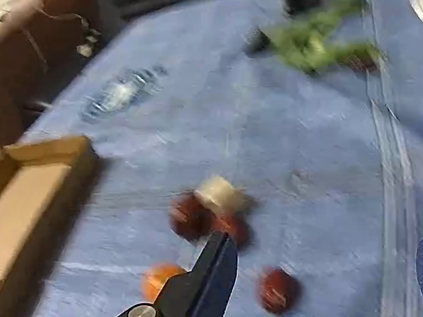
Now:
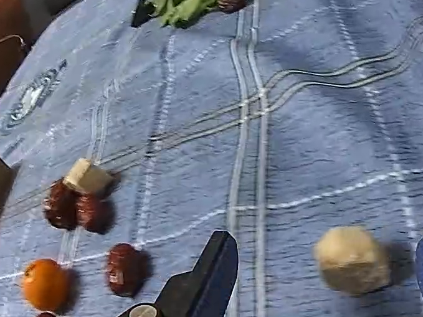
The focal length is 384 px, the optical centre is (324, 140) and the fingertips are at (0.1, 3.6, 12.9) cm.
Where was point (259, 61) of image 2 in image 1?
[400, 132]
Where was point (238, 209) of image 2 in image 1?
[393, 258]
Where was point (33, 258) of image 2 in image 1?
[151, 261]
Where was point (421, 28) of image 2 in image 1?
out of view
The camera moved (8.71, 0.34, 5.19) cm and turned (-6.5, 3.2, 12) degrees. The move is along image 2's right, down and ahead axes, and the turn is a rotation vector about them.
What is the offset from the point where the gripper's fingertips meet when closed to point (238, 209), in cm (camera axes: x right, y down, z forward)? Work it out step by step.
In image 1: (393, 258)
Lens distortion: small
Without the rotation = (393, 258) rotated by (6.5, -3.2, -12) degrees = (387, 197)
Disparity in x = 387 - 238 = 149 px
Pixels from centre = 387 - 324 = 63 px
Depth = (focal length * move right - pixels from centre * move ahead) / disparity = (384 * 8.71 - 63 * 5.19) / 149 = (3344.64 - 326.97) / 149 = 3017.67 / 149 = 20.3 cm
Right of the camera: about -4.7 cm
Down from the camera: about 3.8 cm
Offset = (right, down, depth) - fingertips = (-4.7, 3.8, 20.3) - (0.1, 3.6, 12.9) = (-4.8, 0.2, 7.4) cm
Is that point where the fingertips would close? no
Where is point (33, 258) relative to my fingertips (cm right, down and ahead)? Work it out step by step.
In image 1: (151, 261)
Lens distortion: too large to triangulate
Estimated depth: about 23.0 cm
Right of the camera: about -23.2 cm
Down from the camera: about 9.5 cm
Offset = (right, down, depth) - fingertips = (-23.2, 9.5, 23.0) - (0.1, 3.6, 12.9) = (-23.3, 5.9, 10.1) cm
Is that point where the fingertips would close? no
